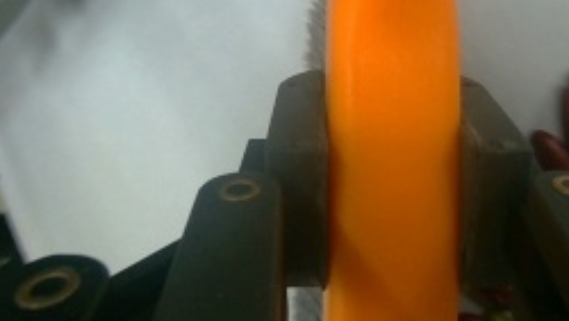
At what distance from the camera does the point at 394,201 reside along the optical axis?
75 millimetres

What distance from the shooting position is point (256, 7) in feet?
0.52

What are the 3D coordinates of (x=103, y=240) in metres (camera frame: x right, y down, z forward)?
(-0.070, 0.031, 0.207)

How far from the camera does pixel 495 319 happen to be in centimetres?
11.8

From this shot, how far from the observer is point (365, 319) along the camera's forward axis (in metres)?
0.08

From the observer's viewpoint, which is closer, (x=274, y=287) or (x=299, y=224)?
(x=274, y=287)

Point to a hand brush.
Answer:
(394, 17)

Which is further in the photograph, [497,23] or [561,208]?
[497,23]

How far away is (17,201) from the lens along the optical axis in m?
0.24

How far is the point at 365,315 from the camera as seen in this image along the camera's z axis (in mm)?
82

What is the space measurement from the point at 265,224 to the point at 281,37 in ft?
0.32

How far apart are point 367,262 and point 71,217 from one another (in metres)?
0.17

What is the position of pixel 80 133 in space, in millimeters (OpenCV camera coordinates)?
(-83, -12, 213)

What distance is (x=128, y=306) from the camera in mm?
69

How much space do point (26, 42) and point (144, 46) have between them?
7.9 cm

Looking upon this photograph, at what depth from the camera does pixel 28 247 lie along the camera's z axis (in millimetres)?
238

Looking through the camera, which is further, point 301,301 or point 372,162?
point 301,301

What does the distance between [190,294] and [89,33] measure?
0.18 meters
